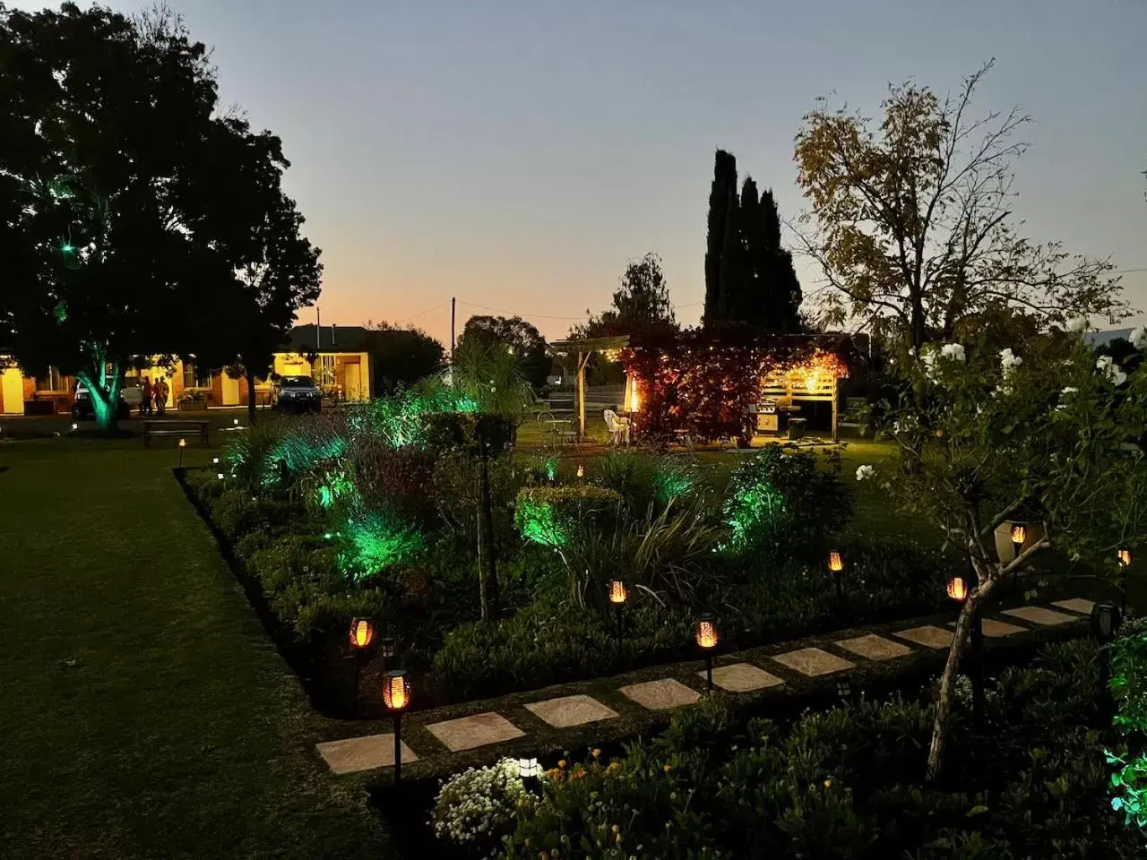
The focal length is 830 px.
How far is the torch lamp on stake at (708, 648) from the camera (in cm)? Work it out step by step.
Opposite edges: (707, 618), (707, 690)
Real size ≈ 29.7 cm
Size in pixels = 690 − 618 = 72 px
Distance = focal length × real size ÷ size in pixels = 830 × 29.7 ÷ 72 = 342.4 cm
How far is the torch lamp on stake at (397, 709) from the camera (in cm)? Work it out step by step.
Opposite edges: (396, 670), (395, 783)
Real size ≈ 38.2 cm
Size in pixels = √((396 − 395)² + (783 − 670)²) = 113 px
Distance = focal length × real size ÷ size in pixels = 830 × 38.2 ÷ 113 = 280.6 cm
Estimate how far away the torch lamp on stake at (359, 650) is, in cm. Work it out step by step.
Opposite edges: (356, 617), (356, 710)
Real size ≈ 39.0 cm
Size in pixels = 710 − 617 = 93 px
Distance = focal length × real size ÷ size in pixels = 830 × 39.0 ÷ 93 = 348.1 cm
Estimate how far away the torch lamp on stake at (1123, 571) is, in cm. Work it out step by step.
Opposite edges: (1124, 548), (1124, 616)
Real size ≈ 37.2 cm
Size in pixels = 616 − 548 = 68 px
Distance = focal length × real size ÷ size in pixels = 830 × 37.2 ÷ 68 = 454.1 cm
